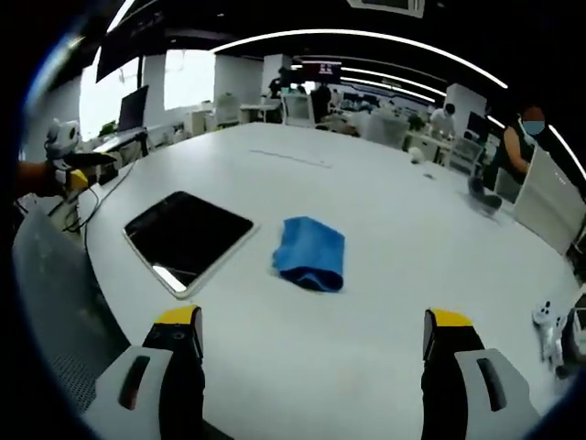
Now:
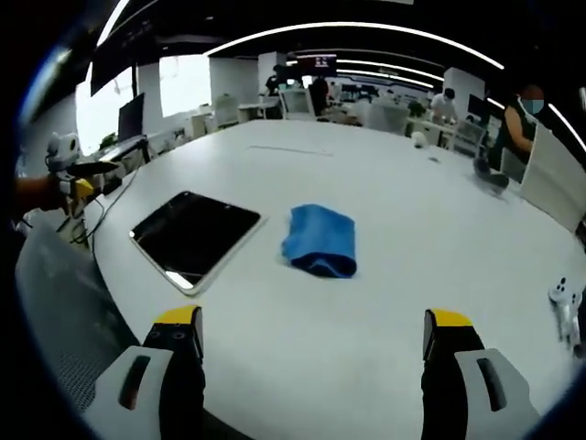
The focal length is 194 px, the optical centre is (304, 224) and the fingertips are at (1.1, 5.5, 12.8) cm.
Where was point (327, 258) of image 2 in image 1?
[316, 272]
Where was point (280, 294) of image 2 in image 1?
[270, 304]
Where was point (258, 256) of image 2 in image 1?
[249, 264]
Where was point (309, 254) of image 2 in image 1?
[298, 267]
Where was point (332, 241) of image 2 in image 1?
[322, 256]
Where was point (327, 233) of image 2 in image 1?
[318, 247]
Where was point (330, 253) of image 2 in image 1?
[318, 268]
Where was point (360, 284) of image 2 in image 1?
[349, 298]
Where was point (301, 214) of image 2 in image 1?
[294, 226]
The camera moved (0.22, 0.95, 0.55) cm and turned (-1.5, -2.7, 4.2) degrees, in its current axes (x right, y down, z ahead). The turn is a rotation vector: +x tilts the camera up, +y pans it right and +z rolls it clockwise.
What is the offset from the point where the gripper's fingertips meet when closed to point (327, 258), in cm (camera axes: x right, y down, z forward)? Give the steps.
Same point in image 1: (316, 272)
Lens distortion: small
With the camera's turn undone = (316, 272) rotated by (1.5, 2.7, -4.2) degrees = (328, 266)
Disparity in y = 266 − 258 = 8 px, too small to triangulate
Estimated depth ≈ 20.1 cm
Right of the camera = (x − centre x) × depth / focal length = (327 − 304) × 20.1 / 194 = 2.4 cm
Down from the camera = (y − centre y) × depth / focal length = (258 − 224) × 20.1 / 194 = 3.5 cm
Offset = (right, down, depth) − fingertips = (2.4, 3.5, 20.1) − (1.1, 5.5, 12.8) = (1.3, -2.0, 7.3) cm
Would closing now pinch that exact spot? no
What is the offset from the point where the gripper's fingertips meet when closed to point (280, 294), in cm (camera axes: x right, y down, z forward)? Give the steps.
Same point in image 1: (270, 304)
Lens distortion: small
With the camera's turn undone = (270, 304) rotated by (1.5, 2.7, -4.2) degrees = (285, 300)
Disparity in y = 300 − 294 = 6 px, too small to triangulate
Estimated depth ≈ 19.0 cm
Right of the camera ≈ -2.5 cm
Down from the camera ≈ 7.3 cm
Offset = (right, down, depth) − fingertips = (-2.5, 7.3, 19.0) − (1.1, 5.5, 12.8) = (-3.6, 1.8, 6.2) cm
Would closing now pinch that exact spot? no
